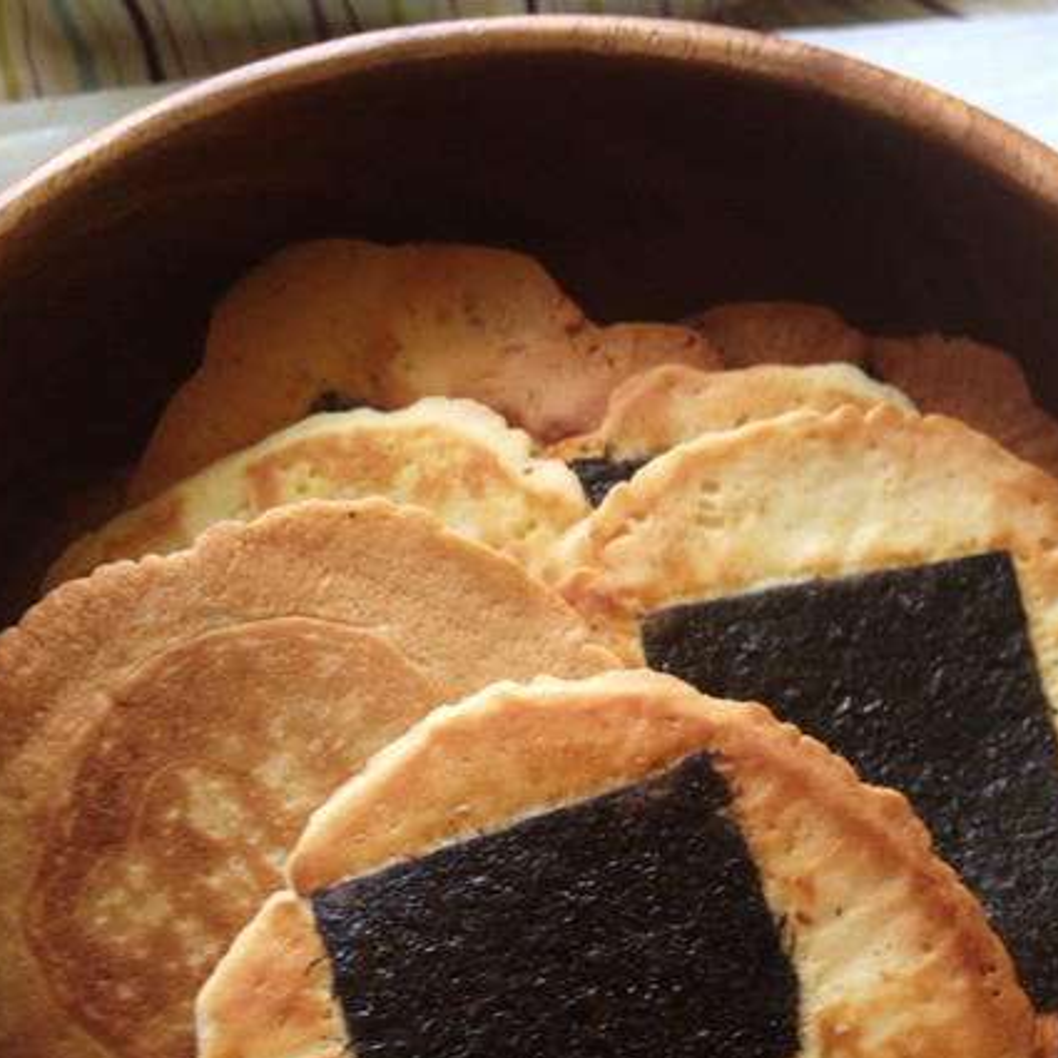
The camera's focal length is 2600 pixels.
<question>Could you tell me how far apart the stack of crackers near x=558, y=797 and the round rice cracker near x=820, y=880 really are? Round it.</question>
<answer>1 inch</answer>
